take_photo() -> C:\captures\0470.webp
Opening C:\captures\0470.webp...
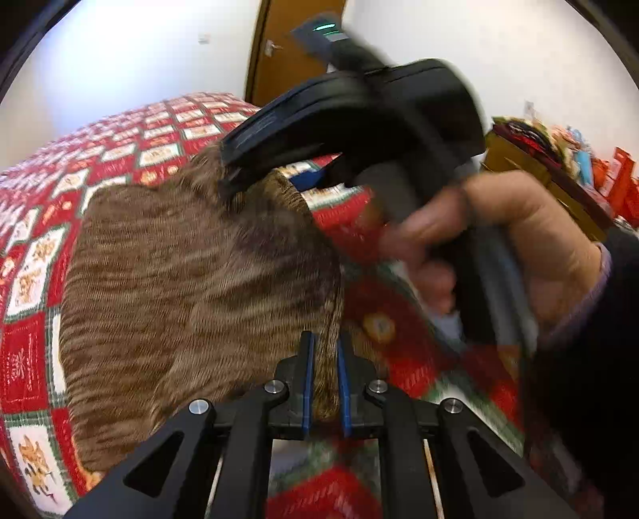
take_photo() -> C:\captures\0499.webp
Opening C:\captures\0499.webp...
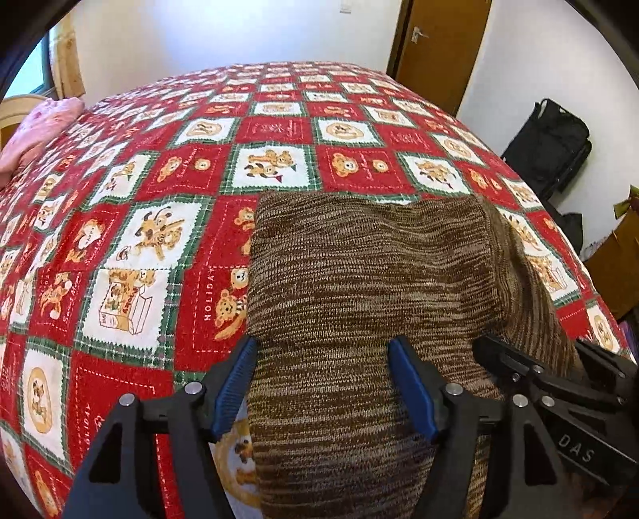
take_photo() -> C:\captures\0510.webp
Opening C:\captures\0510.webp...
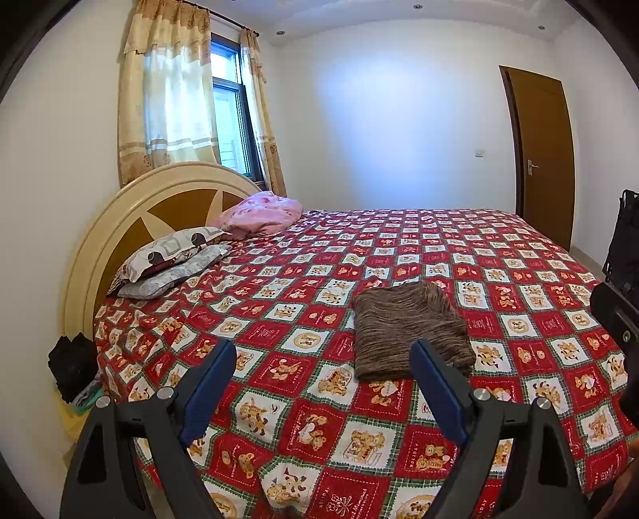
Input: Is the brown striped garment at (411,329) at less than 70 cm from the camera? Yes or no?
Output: Yes.
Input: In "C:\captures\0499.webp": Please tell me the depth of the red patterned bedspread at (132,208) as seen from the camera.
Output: 16.4 cm.
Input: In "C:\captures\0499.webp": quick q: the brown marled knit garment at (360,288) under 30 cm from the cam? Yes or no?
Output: Yes.
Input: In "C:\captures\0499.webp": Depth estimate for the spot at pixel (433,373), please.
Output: 7.4 cm.
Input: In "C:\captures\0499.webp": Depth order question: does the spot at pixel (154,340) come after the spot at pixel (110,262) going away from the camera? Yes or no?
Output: No.
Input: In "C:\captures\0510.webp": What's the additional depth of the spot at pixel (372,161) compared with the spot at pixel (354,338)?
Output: 167.4 cm.
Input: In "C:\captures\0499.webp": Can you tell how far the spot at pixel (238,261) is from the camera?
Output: 14.5 cm.
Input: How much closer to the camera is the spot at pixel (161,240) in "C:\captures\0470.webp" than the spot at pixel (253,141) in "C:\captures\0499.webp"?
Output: 5.1 cm.
